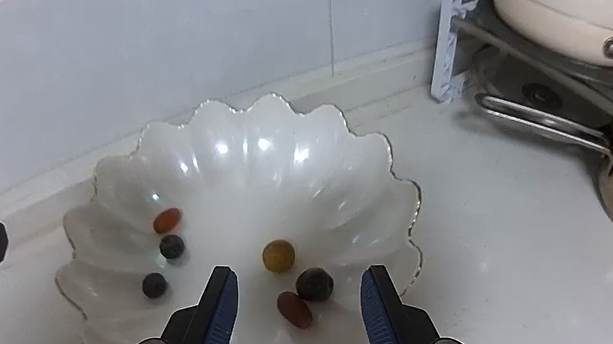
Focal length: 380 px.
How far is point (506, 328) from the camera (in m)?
0.253
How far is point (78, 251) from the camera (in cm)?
27.2
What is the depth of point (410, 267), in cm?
23.3
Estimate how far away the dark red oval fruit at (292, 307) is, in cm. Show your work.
True size ~ 3.3 cm
Edges: (279, 294), (311, 326)
Size in the image = sqrt((311 - 279)**2 + (326 - 294)**2) = 45 px
Depth = focal length * true size / size in the image = 380 * 3.3 / 45 = 27.9 cm
